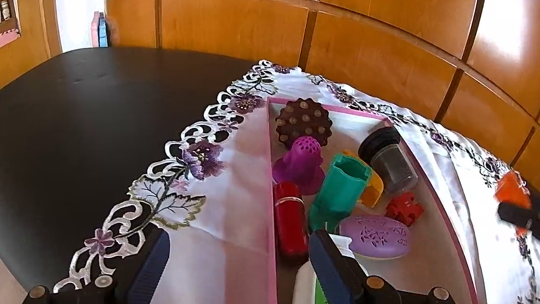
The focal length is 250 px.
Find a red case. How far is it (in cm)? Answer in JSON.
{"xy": [290, 221], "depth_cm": 18.4}
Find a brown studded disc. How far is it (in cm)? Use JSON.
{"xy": [303, 123], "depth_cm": 25.7}
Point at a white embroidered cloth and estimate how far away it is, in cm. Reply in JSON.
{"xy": [240, 195], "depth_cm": 22.9}
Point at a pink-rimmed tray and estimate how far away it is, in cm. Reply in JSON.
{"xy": [271, 207], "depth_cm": 18.5}
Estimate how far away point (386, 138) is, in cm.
23.5
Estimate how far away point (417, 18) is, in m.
0.35
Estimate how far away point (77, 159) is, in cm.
25.3
